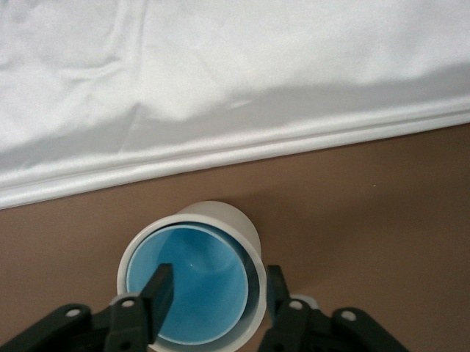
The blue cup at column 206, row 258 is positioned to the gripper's left.
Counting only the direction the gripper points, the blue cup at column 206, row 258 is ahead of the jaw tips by 83 mm.
